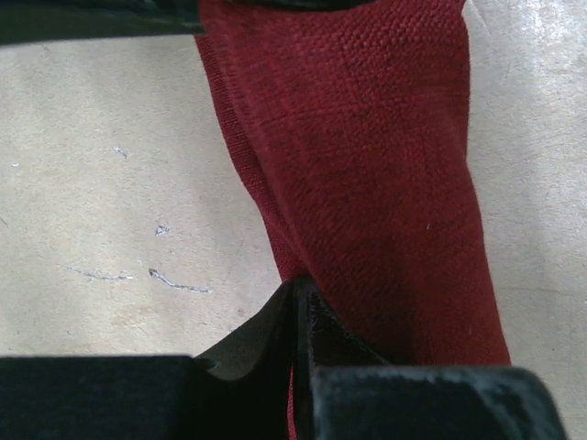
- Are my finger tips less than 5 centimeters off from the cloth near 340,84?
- No.
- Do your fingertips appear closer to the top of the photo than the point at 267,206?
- No.
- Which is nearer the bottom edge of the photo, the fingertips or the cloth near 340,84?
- The fingertips.
